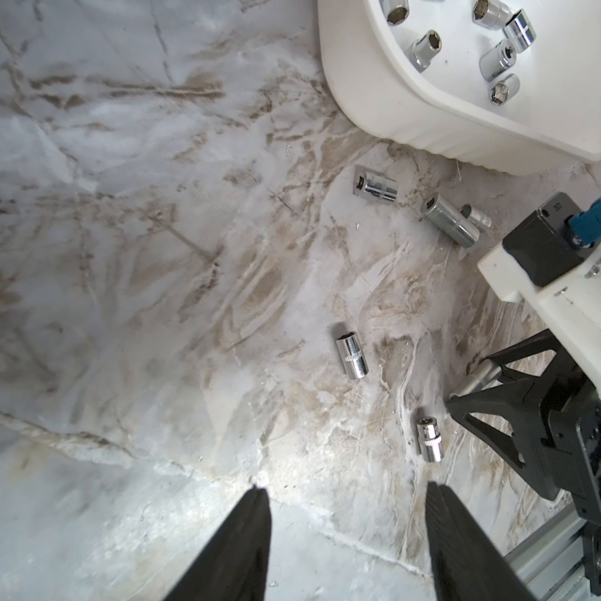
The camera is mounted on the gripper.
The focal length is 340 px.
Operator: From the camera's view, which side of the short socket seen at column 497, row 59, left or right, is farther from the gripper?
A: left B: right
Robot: B
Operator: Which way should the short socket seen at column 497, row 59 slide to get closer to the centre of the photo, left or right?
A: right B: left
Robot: B
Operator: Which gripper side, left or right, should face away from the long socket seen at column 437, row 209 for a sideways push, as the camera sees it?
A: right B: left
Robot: B
